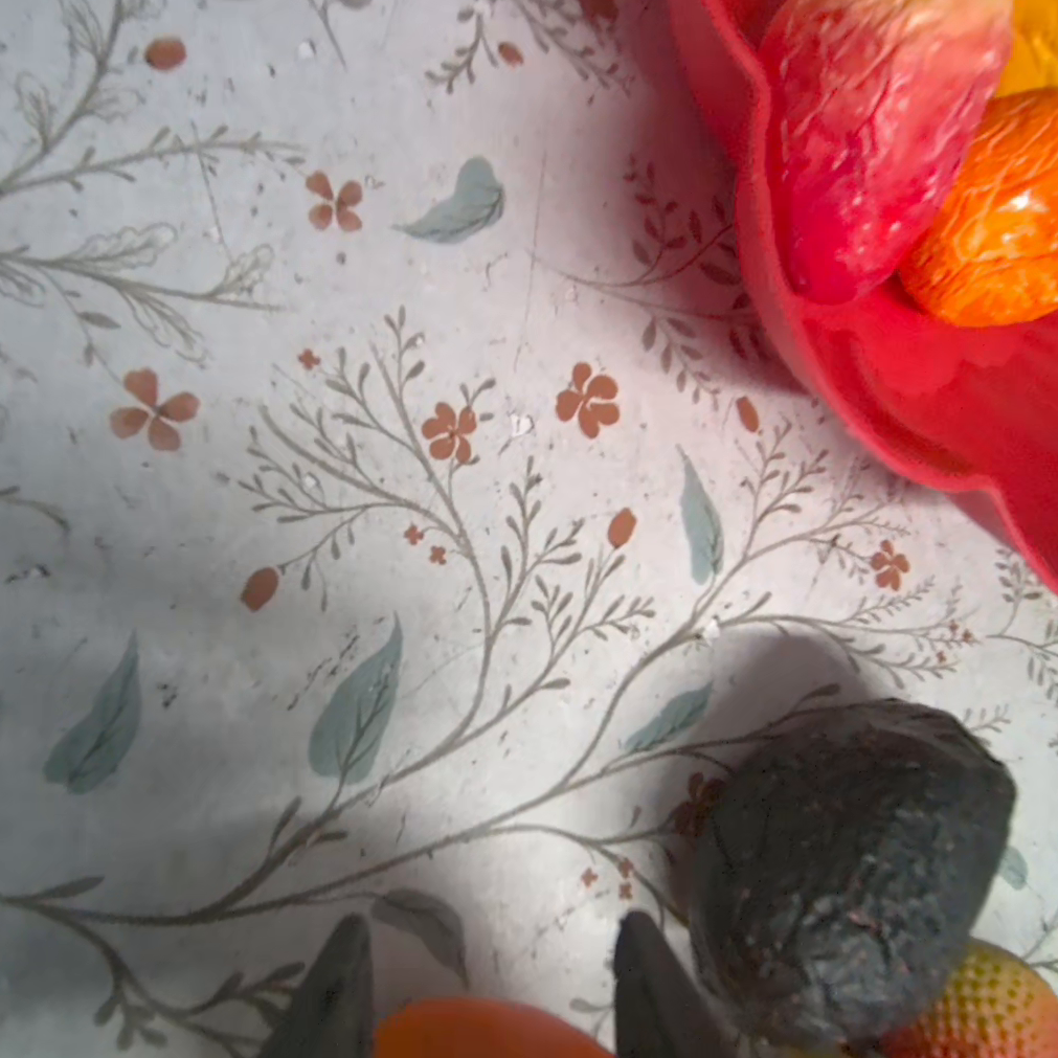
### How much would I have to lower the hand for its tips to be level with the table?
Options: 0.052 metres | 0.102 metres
0.052 metres

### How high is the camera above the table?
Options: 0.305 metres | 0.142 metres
0.142 metres

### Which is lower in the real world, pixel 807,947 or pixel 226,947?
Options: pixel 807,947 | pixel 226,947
pixel 226,947

